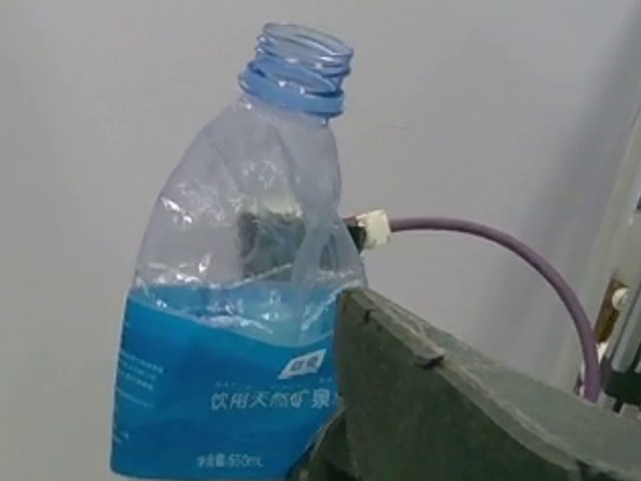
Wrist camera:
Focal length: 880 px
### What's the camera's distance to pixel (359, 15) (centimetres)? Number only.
80.4

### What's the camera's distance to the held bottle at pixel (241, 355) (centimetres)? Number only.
28.6

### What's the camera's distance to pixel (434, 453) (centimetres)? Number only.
11.0

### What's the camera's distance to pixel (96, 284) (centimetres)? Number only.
81.8

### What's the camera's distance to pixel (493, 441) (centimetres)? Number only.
9.4

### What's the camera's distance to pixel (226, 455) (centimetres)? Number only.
30.6

